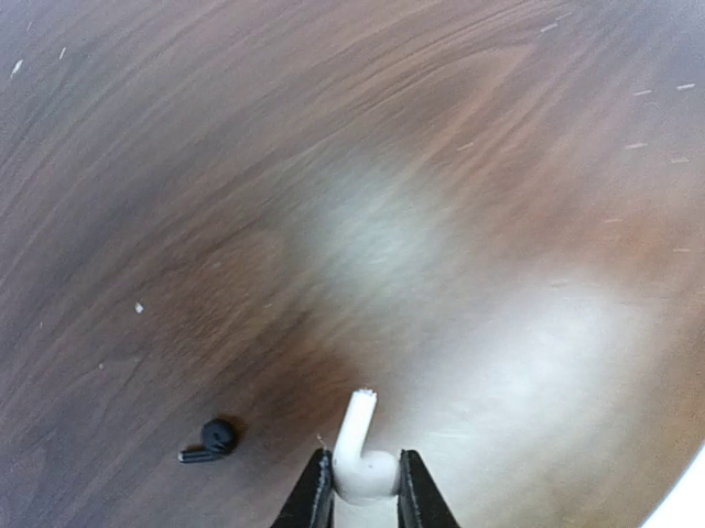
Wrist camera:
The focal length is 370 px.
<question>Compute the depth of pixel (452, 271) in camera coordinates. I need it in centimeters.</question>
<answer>15.8 centimeters.</answer>
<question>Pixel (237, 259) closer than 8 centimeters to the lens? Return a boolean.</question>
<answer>False</answer>
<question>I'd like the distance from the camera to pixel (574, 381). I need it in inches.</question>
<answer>6.1 inches.</answer>
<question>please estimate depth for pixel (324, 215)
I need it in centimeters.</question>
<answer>15.9 centimeters.</answer>
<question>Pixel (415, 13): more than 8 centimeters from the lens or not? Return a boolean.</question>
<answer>True</answer>
